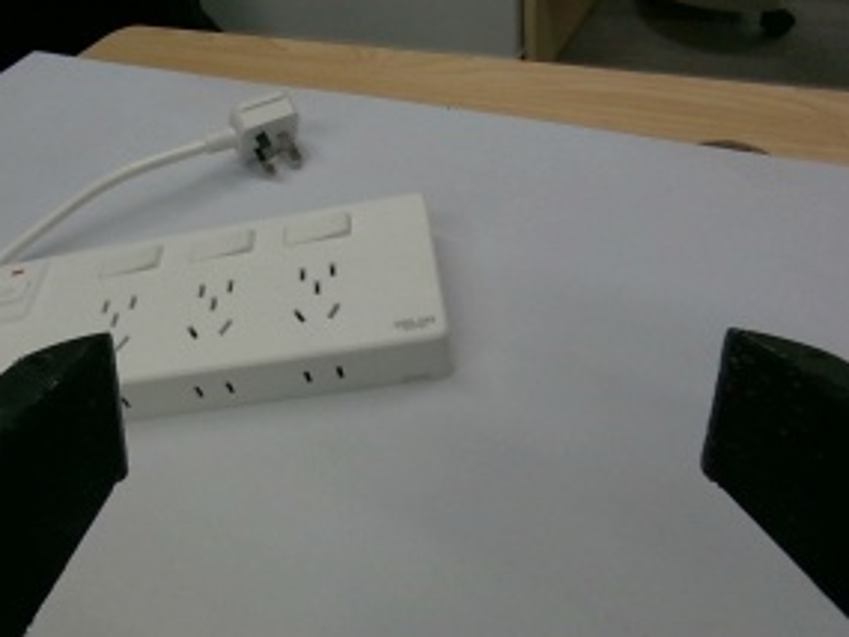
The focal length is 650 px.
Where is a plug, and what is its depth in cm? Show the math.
Pixel: (263, 117)
Edge pixels: (235, 143), (296, 128)
Size in pixels = √((296 − 235)² + (143 − 128)²) = 63 px
True size ≈ 3.6 cm
Depth = focal length × true size / size in pixels = 650 × 3.6 / 63 = 37.1 cm
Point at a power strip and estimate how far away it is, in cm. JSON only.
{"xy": [275, 308], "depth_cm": 25.9}
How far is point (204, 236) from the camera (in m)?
0.300
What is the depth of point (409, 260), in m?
0.262
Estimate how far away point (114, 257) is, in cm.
30.1
